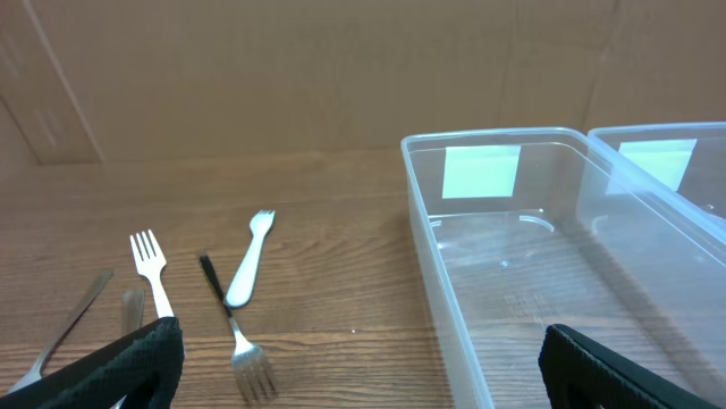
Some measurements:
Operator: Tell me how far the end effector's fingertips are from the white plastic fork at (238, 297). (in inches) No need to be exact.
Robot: About 11 inches from the white plastic fork at (238, 297).
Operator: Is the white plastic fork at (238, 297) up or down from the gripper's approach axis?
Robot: In the end effector's frame, the vertical direction toward the white plastic fork at (238, 297) is down.
